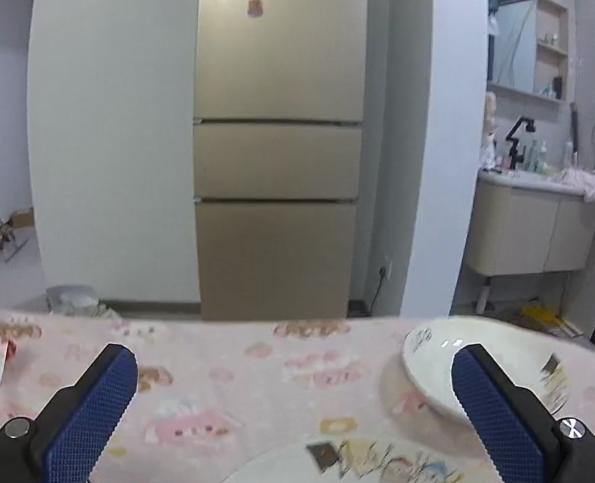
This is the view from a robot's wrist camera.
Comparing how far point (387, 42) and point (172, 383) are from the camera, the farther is point (387, 42).
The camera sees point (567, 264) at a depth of 1.53 metres.
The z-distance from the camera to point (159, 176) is 1.62 metres.
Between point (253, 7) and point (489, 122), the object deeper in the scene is point (489, 122).
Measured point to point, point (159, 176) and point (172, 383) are 1.42 metres apart.
